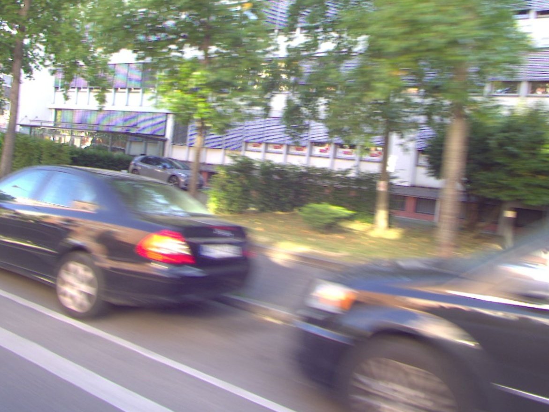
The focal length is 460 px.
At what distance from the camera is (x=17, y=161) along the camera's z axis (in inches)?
758

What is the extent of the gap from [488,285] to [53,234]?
13.5 ft

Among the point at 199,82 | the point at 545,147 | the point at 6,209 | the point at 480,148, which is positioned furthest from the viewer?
the point at 480,148

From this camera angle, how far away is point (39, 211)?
517 cm

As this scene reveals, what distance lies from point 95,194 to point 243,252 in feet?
5.35

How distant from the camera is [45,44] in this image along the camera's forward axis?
14.9m

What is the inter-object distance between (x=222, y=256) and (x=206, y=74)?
7.36m

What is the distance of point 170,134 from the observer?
100 feet

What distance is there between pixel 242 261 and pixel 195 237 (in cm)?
76

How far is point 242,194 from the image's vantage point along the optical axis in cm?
1471

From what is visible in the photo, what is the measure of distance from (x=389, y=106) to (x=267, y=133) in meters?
15.6

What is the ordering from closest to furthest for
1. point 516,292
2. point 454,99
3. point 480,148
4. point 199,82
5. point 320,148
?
point 516,292 < point 454,99 < point 199,82 < point 480,148 < point 320,148

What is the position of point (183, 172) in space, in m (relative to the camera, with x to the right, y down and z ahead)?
(-4.58, -1.64, 23.20)

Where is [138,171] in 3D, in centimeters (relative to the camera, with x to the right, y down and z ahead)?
(-723, -179, 2449)

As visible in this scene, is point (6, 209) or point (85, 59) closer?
point (6, 209)

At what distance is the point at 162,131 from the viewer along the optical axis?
101 feet

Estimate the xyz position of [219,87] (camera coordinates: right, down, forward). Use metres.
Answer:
(-1.28, -2.60, 10.50)

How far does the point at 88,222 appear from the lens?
4.68m

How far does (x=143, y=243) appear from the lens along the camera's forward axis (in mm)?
4225

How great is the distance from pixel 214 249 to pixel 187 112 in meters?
6.40

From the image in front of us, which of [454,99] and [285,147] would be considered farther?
[285,147]

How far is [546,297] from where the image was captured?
2.39 meters

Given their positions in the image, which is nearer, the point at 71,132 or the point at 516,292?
the point at 516,292
